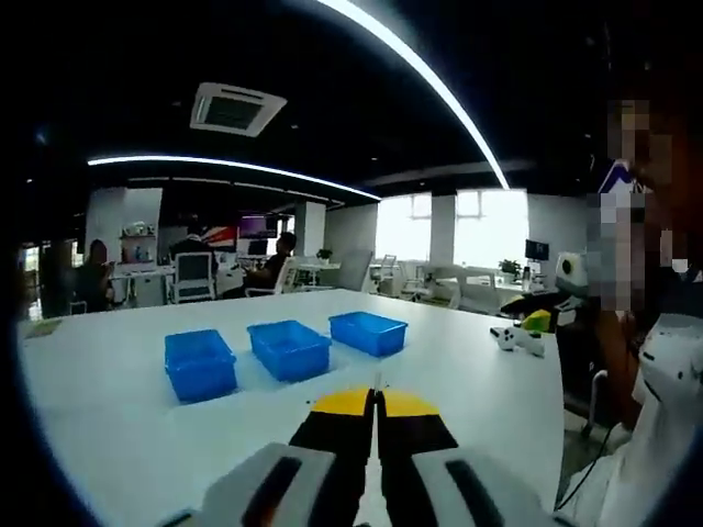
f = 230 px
Along the viewing direction, how far away is the spot at pixel column 520, row 283? Answer in a sentence.
It's roughly 7.9 feet from the lens.
Along the viewing direction, how far away is the spot at pixel column 199, row 126? Answer in a sentence.
It's roughly 5.5 feet from the lens.
Along the viewing direction, how far away is the spot at pixel column 454, row 166? Answer in a sentence.
It's roughly 11.7 feet from the lens.
Along the viewing direction, how far away is the spot at pixel column 454, row 359? Answer in a sentence.
It's roughly 1.6 feet from the lens.
